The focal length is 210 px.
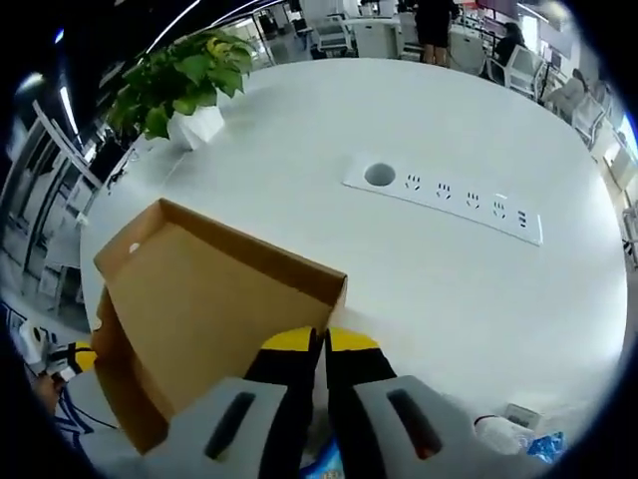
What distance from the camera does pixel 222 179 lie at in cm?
33.9

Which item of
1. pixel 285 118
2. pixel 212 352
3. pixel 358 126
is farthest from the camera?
pixel 285 118

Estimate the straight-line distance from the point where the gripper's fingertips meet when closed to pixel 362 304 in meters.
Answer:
0.07

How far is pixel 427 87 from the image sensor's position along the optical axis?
363 mm

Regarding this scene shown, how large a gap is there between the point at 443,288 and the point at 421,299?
0.086 feet

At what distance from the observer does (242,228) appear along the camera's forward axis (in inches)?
10.72

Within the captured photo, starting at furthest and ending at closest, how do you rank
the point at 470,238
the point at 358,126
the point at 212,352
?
1. the point at 358,126
2. the point at 470,238
3. the point at 212,352

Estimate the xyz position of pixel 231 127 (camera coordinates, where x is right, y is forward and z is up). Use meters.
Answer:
(-0.219, 0.441, 0.271)

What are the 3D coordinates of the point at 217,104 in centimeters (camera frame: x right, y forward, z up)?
(-37.1, 58.9, 47.8)

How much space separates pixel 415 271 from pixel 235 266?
18.1 centimetres

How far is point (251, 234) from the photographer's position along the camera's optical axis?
0.26 metres

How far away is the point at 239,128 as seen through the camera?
42.4 cm

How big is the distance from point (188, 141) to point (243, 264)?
42.1 centimetres

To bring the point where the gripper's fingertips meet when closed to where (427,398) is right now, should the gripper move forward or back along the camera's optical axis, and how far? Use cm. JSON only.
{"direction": "back", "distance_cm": 8.3}

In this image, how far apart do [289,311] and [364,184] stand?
7.05 inches

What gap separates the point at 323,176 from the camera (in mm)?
282

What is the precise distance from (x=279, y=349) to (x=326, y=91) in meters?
0.53

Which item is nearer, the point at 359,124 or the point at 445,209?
the point at 445,209

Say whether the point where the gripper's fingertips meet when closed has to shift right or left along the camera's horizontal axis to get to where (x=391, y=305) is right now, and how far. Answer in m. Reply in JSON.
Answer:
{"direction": "right", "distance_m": 0.057}

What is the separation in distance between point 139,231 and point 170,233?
6.0 cm

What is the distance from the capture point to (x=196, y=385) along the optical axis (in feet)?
0.39

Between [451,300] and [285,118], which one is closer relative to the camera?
[451,300]

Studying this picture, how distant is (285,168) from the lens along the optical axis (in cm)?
30.9

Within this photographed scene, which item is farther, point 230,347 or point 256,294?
point 256,294

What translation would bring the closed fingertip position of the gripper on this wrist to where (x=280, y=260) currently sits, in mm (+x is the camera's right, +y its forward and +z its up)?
(-43, 38, 35)

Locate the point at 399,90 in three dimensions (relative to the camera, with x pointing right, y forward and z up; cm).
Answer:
(18.1, 36.9, 33.1)

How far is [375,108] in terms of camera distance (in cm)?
34.4
